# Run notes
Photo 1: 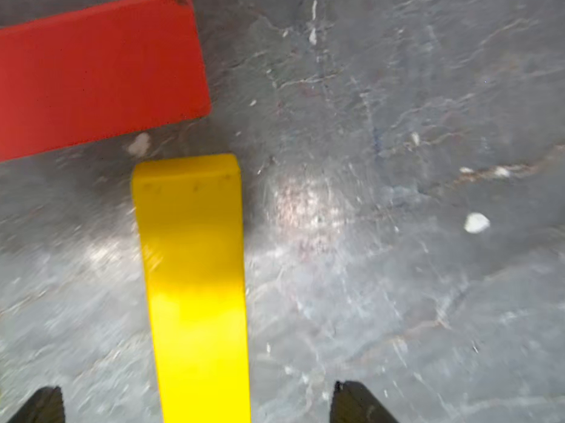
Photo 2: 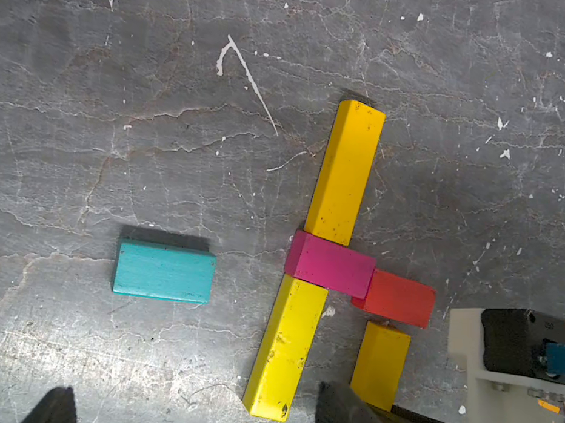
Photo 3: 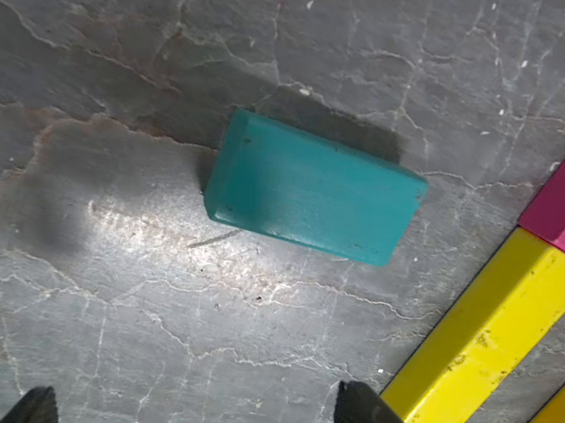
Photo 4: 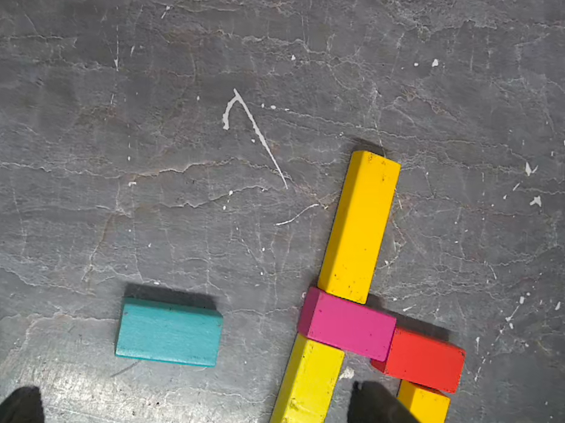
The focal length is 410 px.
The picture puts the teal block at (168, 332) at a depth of 9.1 in.
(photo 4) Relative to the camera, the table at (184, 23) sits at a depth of 9.5 in.
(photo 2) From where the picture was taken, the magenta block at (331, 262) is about 11.6 in away.
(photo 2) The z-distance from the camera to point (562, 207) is 16.6 in.
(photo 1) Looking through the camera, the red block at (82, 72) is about 3.5 in away.
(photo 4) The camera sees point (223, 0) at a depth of 9.9 in.
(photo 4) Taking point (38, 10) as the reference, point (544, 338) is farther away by 6.6 in.
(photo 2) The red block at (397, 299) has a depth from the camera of 12.7 in.
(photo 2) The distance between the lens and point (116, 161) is 9.1 in.
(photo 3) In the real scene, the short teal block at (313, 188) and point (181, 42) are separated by 2.1 in, point to point.
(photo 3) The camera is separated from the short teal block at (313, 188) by 4.7 in.
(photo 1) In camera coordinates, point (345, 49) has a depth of 4.7 in.
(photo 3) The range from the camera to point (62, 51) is 3.7 in.
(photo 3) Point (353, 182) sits 4.9 in from the camera.
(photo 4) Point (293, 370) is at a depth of 10.8 in.
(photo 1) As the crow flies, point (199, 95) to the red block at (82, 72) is 1.1 in.
